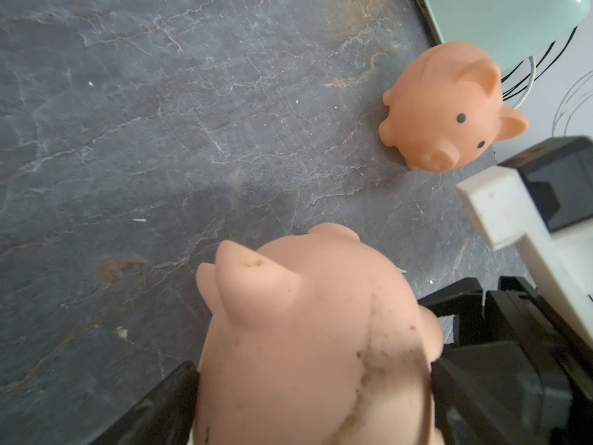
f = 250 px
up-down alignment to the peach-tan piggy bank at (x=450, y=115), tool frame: up by 70 millimetres
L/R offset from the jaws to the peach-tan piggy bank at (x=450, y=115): right by 118 millimetres
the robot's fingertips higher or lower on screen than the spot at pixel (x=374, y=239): lower
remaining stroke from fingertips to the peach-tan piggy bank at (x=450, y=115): 168 millimetres
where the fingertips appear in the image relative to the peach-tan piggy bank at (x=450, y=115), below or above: below
